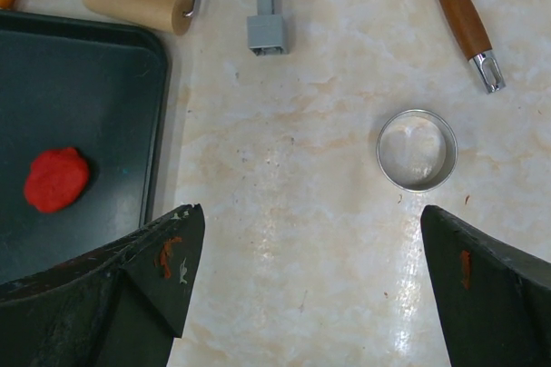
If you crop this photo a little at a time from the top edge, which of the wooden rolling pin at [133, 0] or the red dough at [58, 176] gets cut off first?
the wooden rolling pin
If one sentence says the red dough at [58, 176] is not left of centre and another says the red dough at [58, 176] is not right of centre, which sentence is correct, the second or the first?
the second
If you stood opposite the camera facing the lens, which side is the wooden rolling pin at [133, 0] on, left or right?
right
